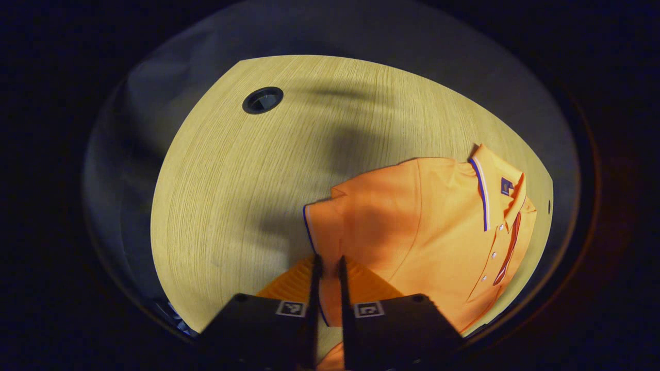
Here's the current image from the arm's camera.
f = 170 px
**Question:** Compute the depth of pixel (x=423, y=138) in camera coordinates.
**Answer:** 17.3cm

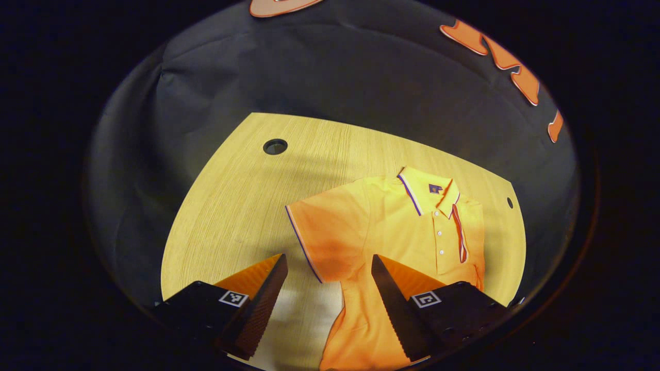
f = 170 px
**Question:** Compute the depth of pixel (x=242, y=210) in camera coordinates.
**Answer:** 26.5cm

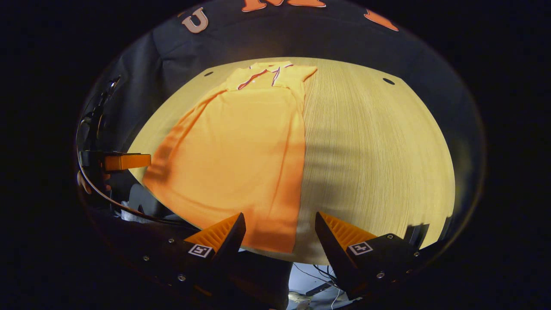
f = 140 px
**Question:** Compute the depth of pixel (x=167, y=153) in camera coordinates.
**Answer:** 24.3cm

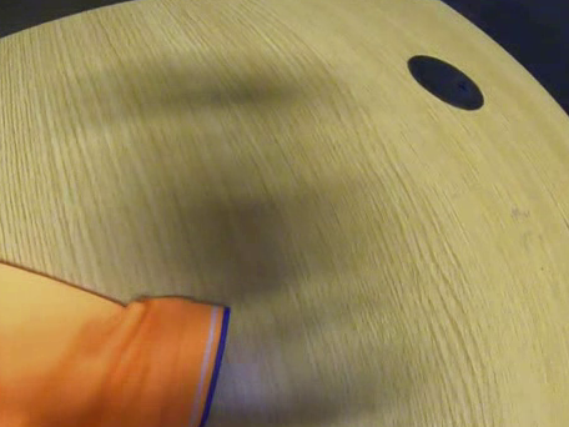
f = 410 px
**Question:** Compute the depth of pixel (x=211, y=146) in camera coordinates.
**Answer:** 18.8cm

